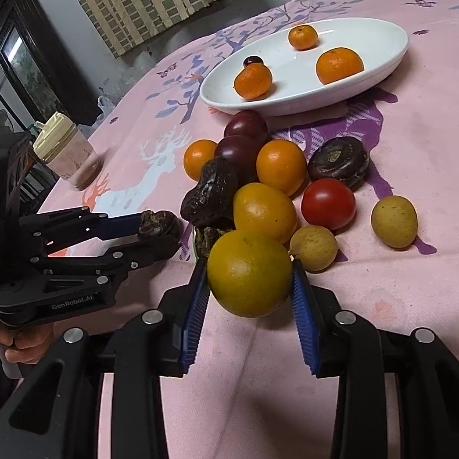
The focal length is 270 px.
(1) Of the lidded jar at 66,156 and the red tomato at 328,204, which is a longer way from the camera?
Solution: the lidded jar
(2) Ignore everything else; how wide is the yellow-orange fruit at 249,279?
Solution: 35 millimeters
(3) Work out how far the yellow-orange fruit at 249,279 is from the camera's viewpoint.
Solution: 100 millimeters
